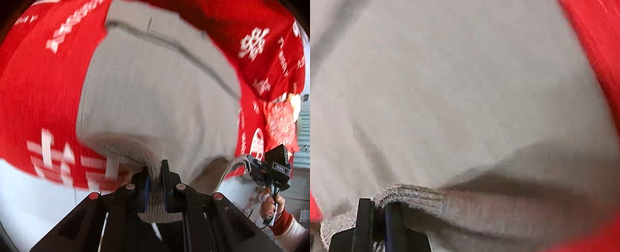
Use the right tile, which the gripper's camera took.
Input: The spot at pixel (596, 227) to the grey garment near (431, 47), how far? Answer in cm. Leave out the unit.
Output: 11.9
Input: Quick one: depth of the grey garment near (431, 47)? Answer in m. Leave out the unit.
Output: 0.154
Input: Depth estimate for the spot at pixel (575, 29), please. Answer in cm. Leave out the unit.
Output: 10.9
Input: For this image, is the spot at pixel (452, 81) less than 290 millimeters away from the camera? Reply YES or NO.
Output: YES
